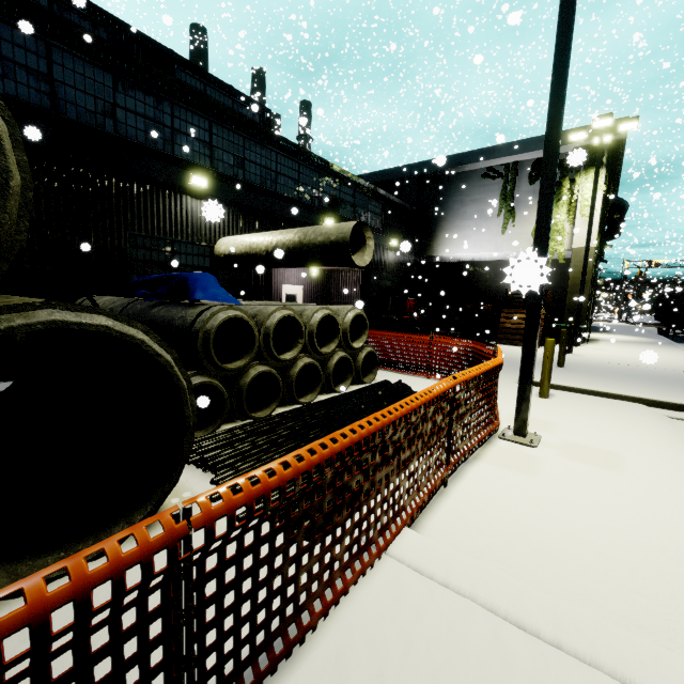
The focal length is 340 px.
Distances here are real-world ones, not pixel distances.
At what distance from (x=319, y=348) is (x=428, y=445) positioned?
3722 millimetres

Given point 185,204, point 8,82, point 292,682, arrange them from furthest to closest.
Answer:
point 185,204 → point 8,82 → point 292,682

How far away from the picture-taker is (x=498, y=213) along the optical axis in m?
20.1

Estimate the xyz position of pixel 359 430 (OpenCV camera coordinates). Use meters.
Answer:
(0.11, 0.56, 2.17)

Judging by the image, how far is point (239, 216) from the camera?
11562 millimetres

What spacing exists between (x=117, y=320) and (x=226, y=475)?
202cm

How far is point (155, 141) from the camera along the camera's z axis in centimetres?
936

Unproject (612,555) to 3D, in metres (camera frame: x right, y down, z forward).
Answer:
(2.26, 1.78, 2.85)

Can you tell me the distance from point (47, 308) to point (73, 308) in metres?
0.14

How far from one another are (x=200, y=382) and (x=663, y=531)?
5303 millimetres

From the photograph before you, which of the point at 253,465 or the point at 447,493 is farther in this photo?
the point at 253,465

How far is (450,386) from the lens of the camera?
11.5 feet

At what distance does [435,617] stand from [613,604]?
1373 mm

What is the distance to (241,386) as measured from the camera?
5348 millimetres

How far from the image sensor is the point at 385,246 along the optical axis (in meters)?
19.3

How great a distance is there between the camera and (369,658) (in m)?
1.82

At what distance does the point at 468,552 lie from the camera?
9.26ft

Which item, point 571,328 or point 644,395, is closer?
point 644,395

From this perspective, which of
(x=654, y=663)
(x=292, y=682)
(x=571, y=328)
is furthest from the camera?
(x=571, y=328)

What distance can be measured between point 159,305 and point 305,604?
535 cm

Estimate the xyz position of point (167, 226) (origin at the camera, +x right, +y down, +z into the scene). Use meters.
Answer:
(-4.96, -3.29, 9.70)

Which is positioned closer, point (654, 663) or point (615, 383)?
point (654, 663)

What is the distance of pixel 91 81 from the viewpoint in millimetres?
8102
